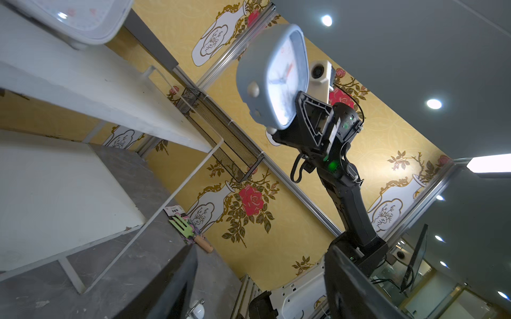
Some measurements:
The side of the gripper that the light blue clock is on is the right.
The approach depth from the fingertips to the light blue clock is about 13.4 cm.
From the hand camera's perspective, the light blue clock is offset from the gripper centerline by 7.5 cm up.
